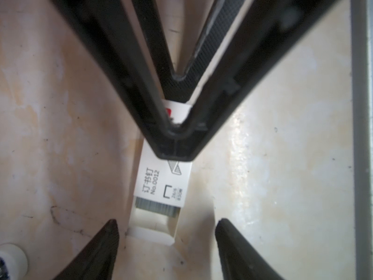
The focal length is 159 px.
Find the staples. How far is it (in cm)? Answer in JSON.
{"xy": [156, 206], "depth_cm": 9.5}
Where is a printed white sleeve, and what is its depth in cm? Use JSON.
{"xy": [164, 179], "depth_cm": 9.0}
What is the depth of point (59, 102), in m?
0.108
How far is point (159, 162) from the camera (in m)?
0.090
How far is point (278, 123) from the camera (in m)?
0.103
